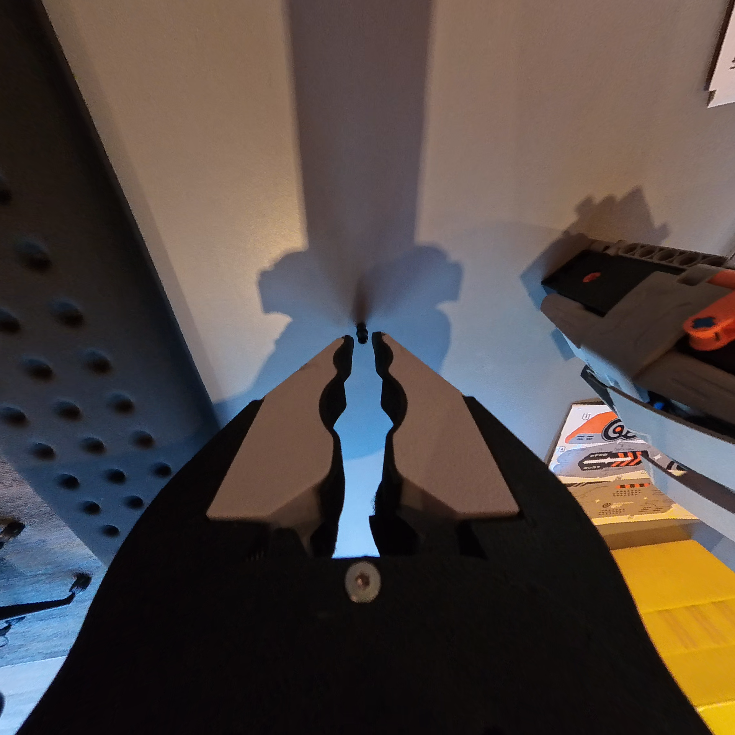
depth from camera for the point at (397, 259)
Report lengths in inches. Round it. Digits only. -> 6
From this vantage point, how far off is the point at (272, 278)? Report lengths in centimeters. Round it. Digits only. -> 14
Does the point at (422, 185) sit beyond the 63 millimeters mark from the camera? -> Yep
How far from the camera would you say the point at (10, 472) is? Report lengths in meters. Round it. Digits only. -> 1.03
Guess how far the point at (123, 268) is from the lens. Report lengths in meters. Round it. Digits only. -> 0.12
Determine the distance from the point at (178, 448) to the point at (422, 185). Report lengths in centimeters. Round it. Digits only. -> 17
